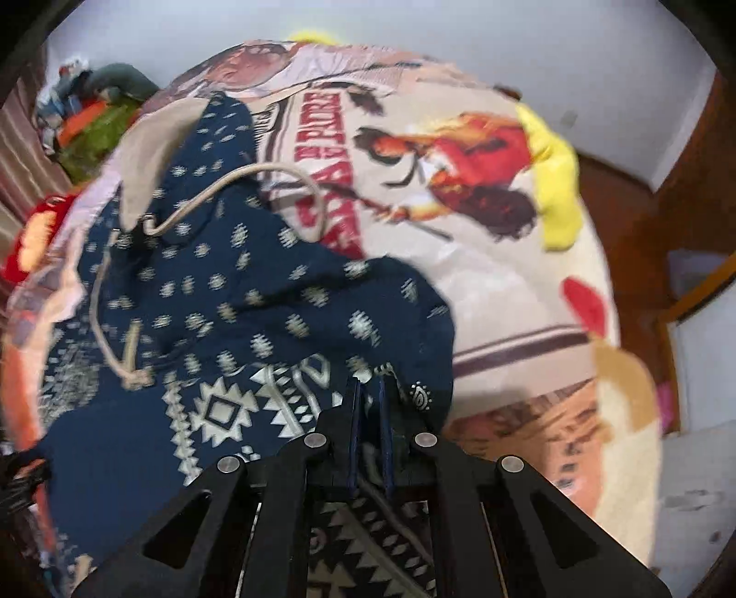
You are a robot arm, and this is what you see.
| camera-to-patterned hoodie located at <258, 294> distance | 130 millimeters |
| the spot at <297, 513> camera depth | 50 millimeters |
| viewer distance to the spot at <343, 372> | 117 millimeters |
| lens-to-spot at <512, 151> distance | 210 millimeters |
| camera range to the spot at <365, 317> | 124 millimeters |
